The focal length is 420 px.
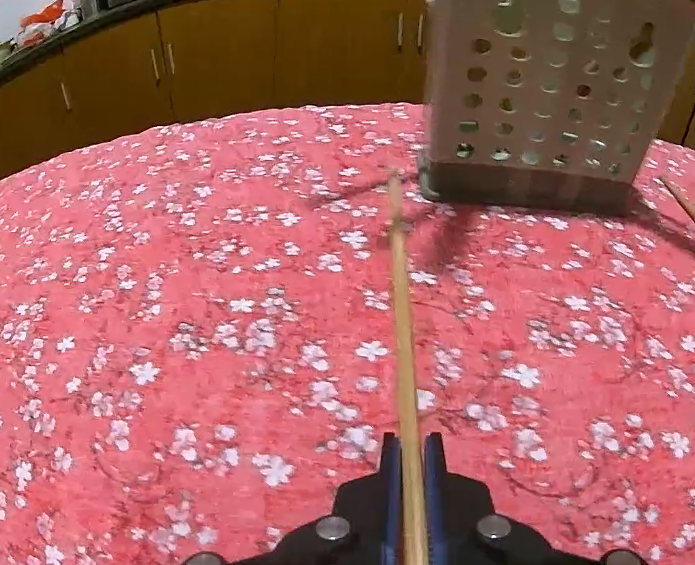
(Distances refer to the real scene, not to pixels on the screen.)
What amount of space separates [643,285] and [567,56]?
0.12 metres

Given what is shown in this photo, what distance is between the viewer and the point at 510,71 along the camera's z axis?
0.17m

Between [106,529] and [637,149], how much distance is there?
0.30 meters

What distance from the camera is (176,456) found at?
0.415 feet

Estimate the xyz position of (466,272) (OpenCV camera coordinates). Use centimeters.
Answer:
(5.2, -0.5, 18.1)

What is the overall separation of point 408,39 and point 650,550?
4.387 feet

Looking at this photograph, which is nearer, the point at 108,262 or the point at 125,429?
the point at 125,429

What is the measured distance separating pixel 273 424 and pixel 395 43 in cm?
128.4

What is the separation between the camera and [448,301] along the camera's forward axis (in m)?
0.17

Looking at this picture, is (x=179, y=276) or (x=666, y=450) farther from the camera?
(x=179, y=276)

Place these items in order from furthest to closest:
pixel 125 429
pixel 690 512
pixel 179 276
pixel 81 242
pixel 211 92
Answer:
pixel 211 92 > pixel 81 242 > pixel 179 276 > pixel 125 429 > pixel 690 512

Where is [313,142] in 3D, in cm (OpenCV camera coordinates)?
(-2.6, -9.8, 28.3)

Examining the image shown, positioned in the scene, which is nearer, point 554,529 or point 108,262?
point 554,529

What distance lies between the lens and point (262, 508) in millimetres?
113

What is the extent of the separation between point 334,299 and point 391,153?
0.438 ft

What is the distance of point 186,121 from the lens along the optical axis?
1283 millimetres

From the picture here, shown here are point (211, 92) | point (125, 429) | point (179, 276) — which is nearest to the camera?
point (125, 429)

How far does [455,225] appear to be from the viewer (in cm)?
20.7

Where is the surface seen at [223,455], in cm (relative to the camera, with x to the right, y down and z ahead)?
(-4.3, 5.5, 12.6)

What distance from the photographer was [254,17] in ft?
3.47

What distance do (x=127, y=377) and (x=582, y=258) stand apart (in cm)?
21.5

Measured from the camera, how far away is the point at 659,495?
98 mm

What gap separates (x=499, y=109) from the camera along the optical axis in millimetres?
184
